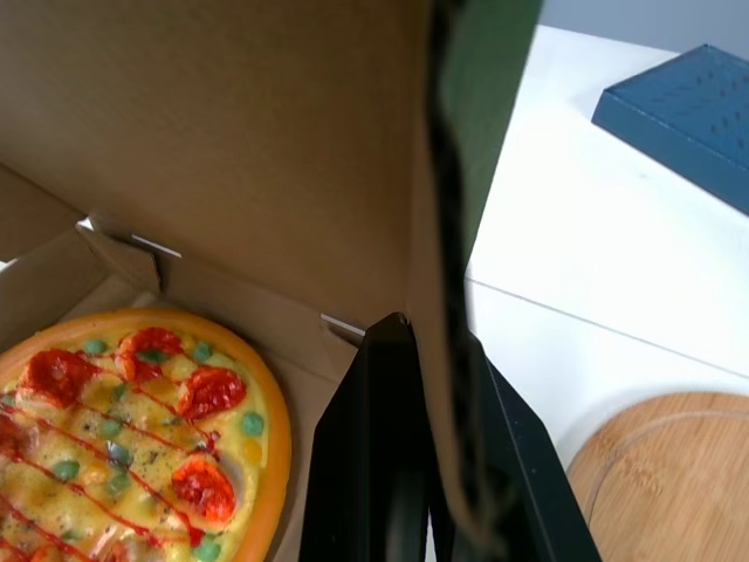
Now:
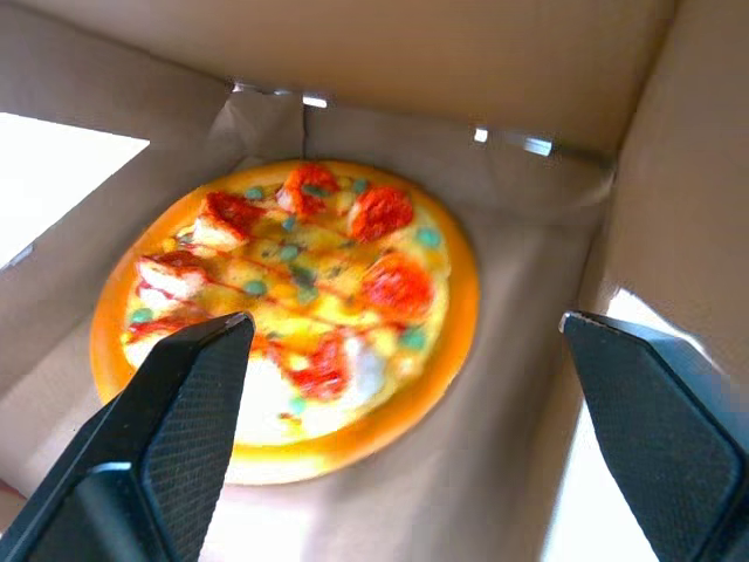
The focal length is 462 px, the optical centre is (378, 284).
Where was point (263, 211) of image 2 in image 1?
[98, 371]
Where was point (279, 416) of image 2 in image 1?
out of view
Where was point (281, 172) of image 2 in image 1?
[127, 323]
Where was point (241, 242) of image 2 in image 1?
[64, 411]
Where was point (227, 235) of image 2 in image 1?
[50, 403]
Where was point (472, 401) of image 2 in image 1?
out of view
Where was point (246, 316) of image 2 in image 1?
on the gripper
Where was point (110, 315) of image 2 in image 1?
out of view
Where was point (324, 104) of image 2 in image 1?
[180, 256]
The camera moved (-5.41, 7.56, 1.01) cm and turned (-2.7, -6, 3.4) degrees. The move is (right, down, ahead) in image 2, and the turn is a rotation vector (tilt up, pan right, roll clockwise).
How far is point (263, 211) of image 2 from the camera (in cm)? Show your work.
Match in image 1: (98, 371)
Lens distortion: small
Corrected for the turn = (98, 371) rotated by (2.7, 6, -3.4) degrees = (167, 359)
Shift in y = 359 - 211 = 148 px
Pixels from centre = 359 - 284 = 75 px
Depth = (focal length × move down - pixels from centre × move ahead) / shift = (462 × 7.56 - 75 × 1.01) / 148 = (3492.72 - 75.75) / 148 = 3416.97 / 148 = 23.1 cm
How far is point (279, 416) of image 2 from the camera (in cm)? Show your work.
Match in image 1: out of view, so can't triangulate
Depth ≈ 16.7 cm
